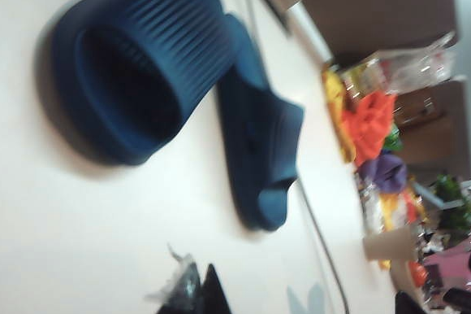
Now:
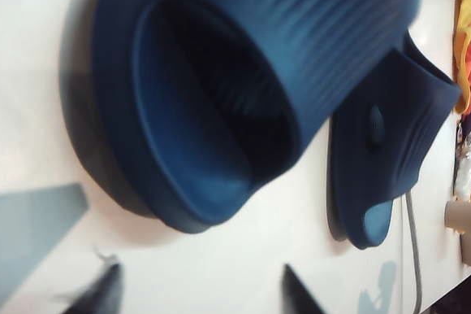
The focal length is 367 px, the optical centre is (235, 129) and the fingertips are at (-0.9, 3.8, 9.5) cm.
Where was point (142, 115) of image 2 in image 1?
[82, 79]
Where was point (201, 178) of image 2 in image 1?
[122, 127]
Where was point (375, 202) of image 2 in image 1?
[264, 187]
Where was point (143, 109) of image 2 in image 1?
[82, 77]
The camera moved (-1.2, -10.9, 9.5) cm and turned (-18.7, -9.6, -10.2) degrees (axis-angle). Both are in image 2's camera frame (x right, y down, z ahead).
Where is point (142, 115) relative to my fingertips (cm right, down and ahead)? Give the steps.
Match in image 1: (82, 79)
Lens distortion: small
With the camera's turn undone = (82, 79) rotated by (18.7, 9.6, 10.2) degrees = (160, -70)
Parallax in y = -70 - 115 = -185 px
Pixels from centre = -70 - 129 = -199 px
Depth = (focal length * move down - pixels from centre * move ahead) / parallax = (367 * (-10.9) - (-199) * 9.5) / (-185) = (-4000.3 - (-1890.5)) / (-185) = -2109.8 / (-185) = 11.4 cm
Right of the camera = (x - centre x) * depth / focal length = (142 - 235) * 11.4 / 367 = -2.9 cm
Down from the camera = (y - centre y) * depth / focal length = (115 - 129) * 11.4 / 367 = -0.4 cm
From the fingertips = (right, down, depth) - fingertips = (-2.9, -0.4, 11.4) - (-0.9, 3.8, 9.5) = (-2.0, -4.2, 1.9) cm
If I closed now, would that point be between the fingertips? no
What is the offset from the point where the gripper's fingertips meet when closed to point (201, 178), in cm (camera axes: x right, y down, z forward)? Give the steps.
Match in image 1: (122, 127)
Lens distortion: small
With the camera's turn undone = (122, 127) rotated by (18.7, 9.6, 10.2) degrees = (195, -10)
Parallax in y = -10 - 178 = -188 px
Pixels from centre = -10 - 129 = -139 px
Depth = (focal length * move down - pixels from centre * move ahead) / parallax = (367 * (-10.9) - (-139) * 9.5) / (-188) = (-4000.3 - (-1320.5)) / (-188) = -2679.8 / (-188) = 14.3 cm
Right of the camera = (x - centre x) * depth / focal length = (201 - 235) * 14.3 / 367 = -1.3 cm
Down from the camera = (y - centre y) * depth / focal length = (178 - 129) * 14.3 / 367 = 1.9 cm
From the fingertips = (right, down, depth) - fingertips = (-1.3, 1.9, 14.3) - (-0.9, 3.8, 9.5) = (-0.4, -1.9, 4.8) cm
If I closed now, would that point be between the fingertips? no
